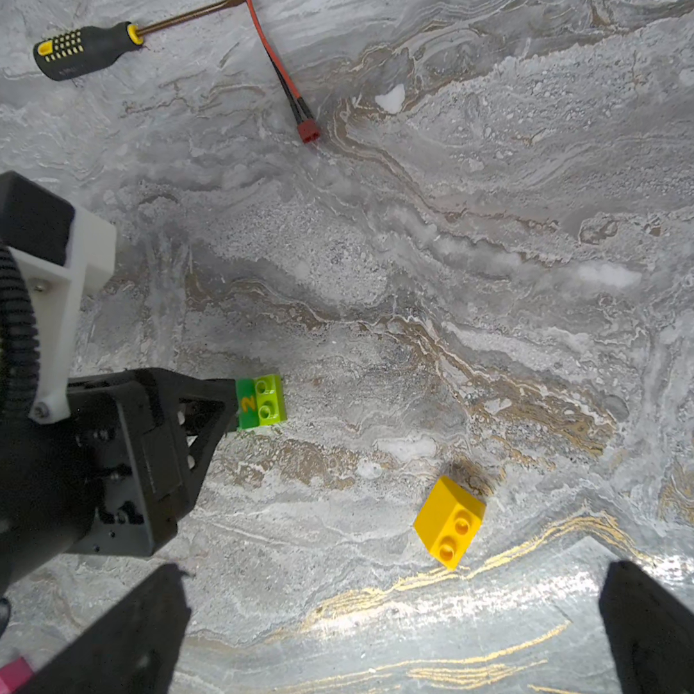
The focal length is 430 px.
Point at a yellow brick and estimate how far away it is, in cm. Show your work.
Pixel: (448, 520)
Opposite edges: (422, 508), (474, 537)
Span in pixels = √((474 - 422)² + (537 - 508)²) = 60 px
True span ≈ 3.6 cm
Distance from the camera = focal length · true span / span in pixels = 430 · 3.6 / 60 = 25.8 cm
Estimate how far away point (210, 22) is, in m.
0.350
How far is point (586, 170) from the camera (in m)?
0.260
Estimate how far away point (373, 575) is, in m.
0.278
